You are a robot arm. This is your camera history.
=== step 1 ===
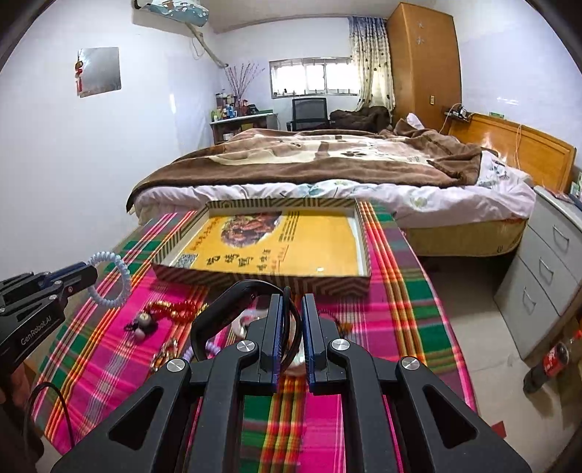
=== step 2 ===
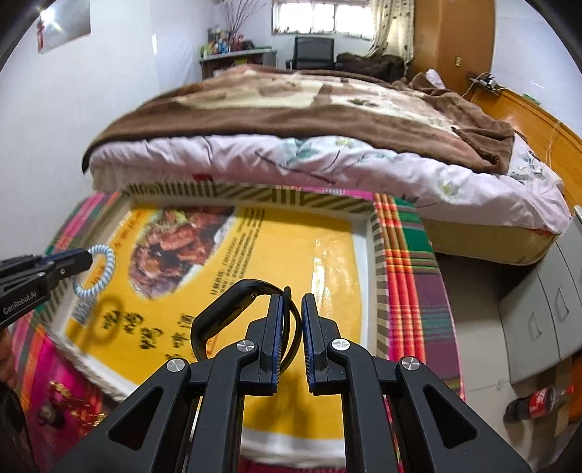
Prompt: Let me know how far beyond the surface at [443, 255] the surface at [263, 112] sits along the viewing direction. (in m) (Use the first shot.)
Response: 1.83 metres

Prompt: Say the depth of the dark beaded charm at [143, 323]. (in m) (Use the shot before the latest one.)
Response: 0.23 metres

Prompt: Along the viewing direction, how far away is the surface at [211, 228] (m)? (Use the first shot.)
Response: 0.44 metres

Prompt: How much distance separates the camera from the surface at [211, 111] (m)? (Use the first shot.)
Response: 2.38 metres

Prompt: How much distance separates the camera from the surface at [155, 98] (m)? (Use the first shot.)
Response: 1.44 metres

